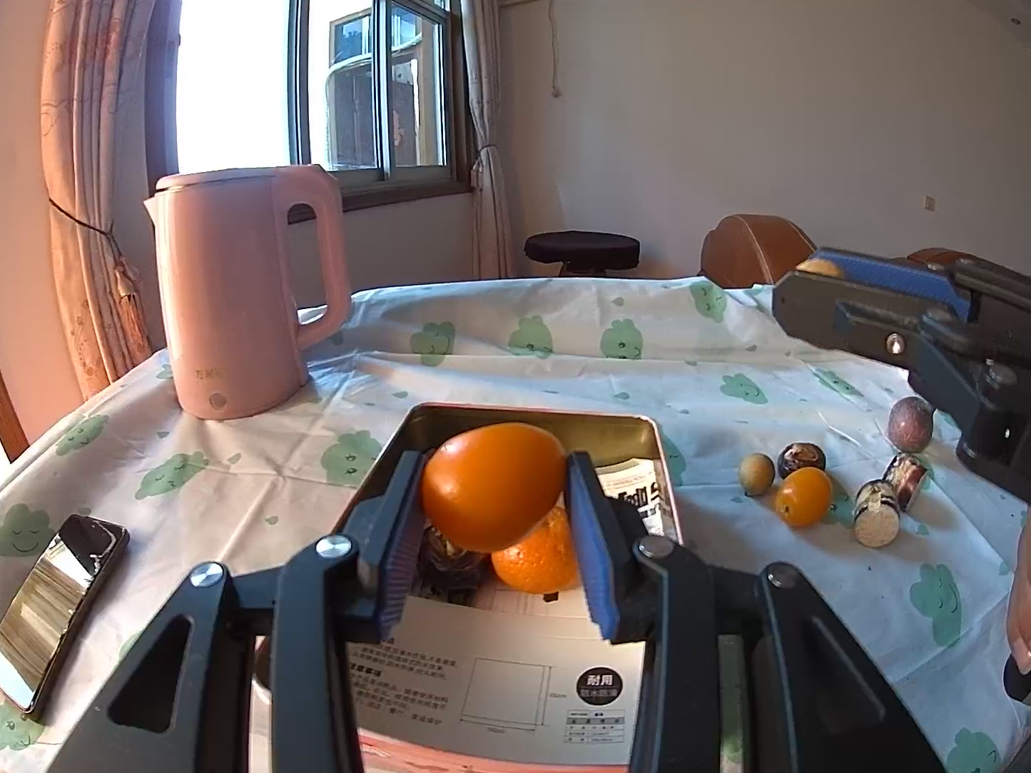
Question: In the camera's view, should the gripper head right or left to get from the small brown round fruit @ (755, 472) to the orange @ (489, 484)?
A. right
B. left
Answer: B

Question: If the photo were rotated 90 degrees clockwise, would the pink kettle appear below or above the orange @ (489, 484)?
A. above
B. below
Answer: A

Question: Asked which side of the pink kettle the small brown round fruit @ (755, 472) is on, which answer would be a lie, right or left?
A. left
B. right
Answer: A

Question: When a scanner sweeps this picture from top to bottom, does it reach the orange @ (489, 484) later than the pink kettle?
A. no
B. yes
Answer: B

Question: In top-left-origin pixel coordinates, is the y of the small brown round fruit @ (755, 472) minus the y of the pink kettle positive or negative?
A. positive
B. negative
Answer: A

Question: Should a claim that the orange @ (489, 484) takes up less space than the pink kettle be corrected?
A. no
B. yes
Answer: A

